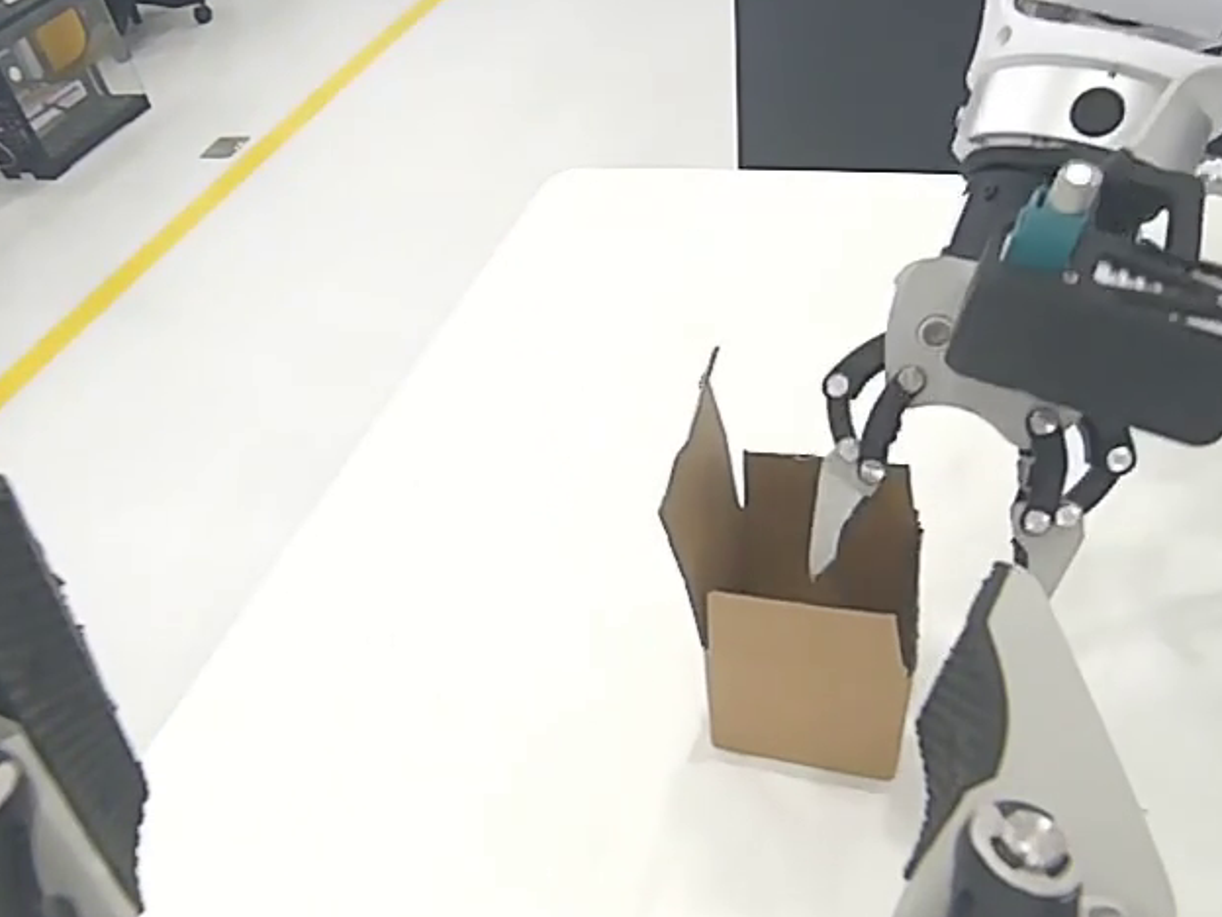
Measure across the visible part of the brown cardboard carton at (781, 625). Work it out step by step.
Actual size: about 13.5 cm
Opposite edges: (763, 754), (806, 455)
Apparent size = sqrt((806 - 763)^2 + (754 - 455)^2) = 302 px
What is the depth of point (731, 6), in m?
2.659
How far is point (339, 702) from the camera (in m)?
0.509
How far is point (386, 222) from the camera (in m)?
2.212
